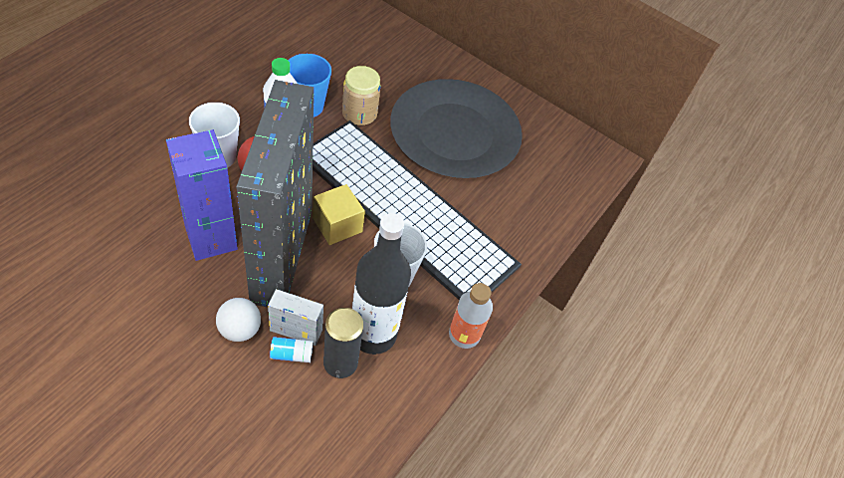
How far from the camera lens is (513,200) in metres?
1.385

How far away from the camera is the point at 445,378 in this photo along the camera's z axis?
45.79 inches

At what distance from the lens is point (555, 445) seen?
1803 mm

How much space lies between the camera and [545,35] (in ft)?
4.835

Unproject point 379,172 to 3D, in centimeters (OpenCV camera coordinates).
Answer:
(-7.7, -12.0, 135.8)

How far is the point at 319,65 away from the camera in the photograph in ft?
4.614

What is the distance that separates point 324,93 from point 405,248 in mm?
366

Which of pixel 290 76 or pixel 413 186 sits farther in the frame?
pixel 413 186

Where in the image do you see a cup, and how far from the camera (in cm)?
[221, 124], 133.0 cm

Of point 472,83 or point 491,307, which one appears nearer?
point 491,307

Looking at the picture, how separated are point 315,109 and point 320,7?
329 millimetres

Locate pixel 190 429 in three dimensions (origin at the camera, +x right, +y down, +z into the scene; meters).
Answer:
(-0.330, 0.272, 1.066)

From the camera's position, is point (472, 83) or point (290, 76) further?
point (472, 83)

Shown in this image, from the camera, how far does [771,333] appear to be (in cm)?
207.3

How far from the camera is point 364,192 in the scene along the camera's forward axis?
1330 millimetres

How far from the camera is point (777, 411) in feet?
6.349

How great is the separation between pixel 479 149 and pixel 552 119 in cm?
18.8

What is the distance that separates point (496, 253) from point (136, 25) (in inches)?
34.32

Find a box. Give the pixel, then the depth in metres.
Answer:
(277,190), 0.949 metres
